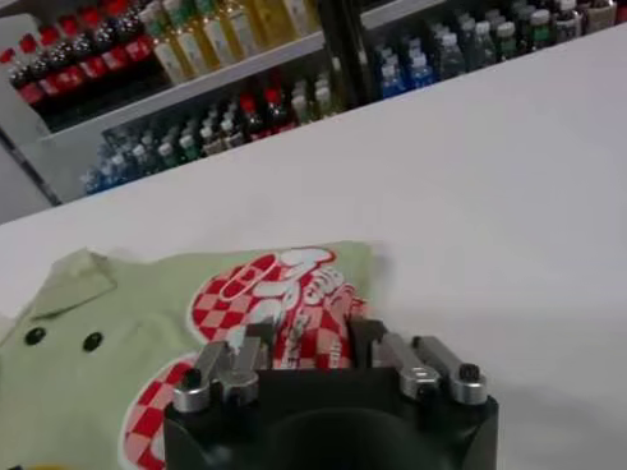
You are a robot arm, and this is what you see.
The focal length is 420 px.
The spot at pixel (152,383) lies at roughly 26.0 centimeters from the camera.
Straight-line distance, the spot at pixel (46,91) to the spot at pixel (175,348): 119.4 centimeters.
Seen from the camera, the spot at pixel (175,348) lies at a depth of 27.9 centimeters.
The range from the camera to the spot at pixel (289,28) is 106.7 centimeters.
The spot at pixel (46,91) sits 116.0 centimeters from the camera.
From where the picture was taken, the spot at pixel (515,33) is about 108.6 centimeters away.
